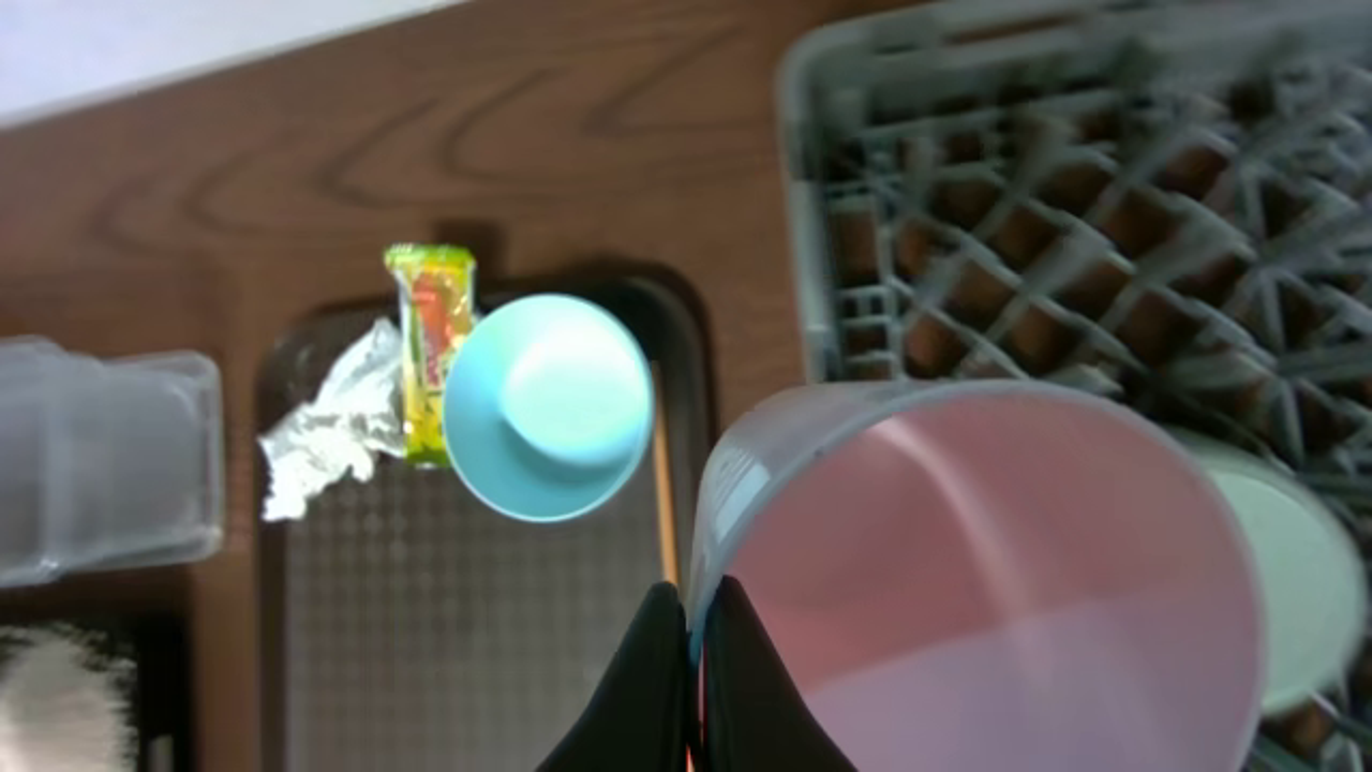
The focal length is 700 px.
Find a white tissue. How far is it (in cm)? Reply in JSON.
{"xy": [326, 440], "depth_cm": 42.1}
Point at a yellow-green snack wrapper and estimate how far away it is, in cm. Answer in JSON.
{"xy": [431, 269], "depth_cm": 40.7}
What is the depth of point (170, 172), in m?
0.51
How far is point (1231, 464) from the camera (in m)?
0.26
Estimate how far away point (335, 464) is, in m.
0.42
